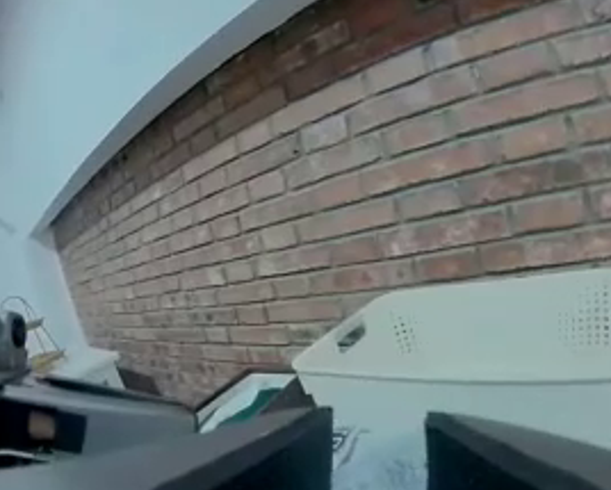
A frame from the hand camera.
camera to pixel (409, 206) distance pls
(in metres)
0.569 m from the camera.
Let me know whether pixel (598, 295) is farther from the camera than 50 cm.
No.
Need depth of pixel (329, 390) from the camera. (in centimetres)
That's 34.2 cm.
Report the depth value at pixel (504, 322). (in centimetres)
I'd say 41.8 cm.
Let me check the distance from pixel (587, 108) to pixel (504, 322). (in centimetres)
Just about 33.4 cm.
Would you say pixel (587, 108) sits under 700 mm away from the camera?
Yes.
